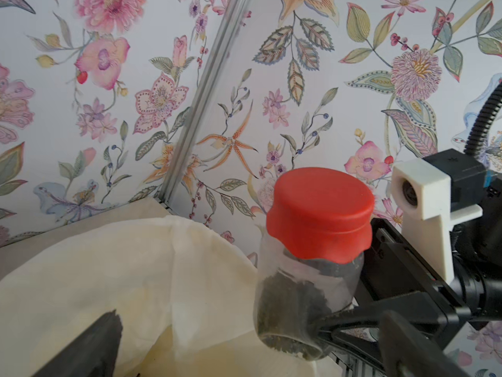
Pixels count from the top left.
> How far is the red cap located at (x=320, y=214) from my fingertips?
I estimate 7.4 centimeters.
